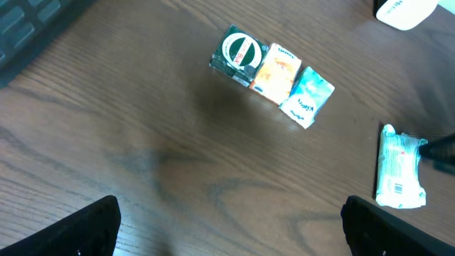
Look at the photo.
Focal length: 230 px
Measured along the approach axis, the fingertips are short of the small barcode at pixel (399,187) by 19.9 centimeters.
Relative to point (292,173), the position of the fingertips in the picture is lower.
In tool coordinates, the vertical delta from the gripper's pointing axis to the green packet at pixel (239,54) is 2.6 centimeters up.
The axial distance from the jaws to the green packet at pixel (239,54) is 24.8 centimeters.
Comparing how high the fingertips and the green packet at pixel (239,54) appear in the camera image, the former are lower.
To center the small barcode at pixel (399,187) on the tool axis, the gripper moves 25.6 centimeters to the right and 15.8 centimeters down.
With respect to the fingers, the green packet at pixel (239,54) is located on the right.
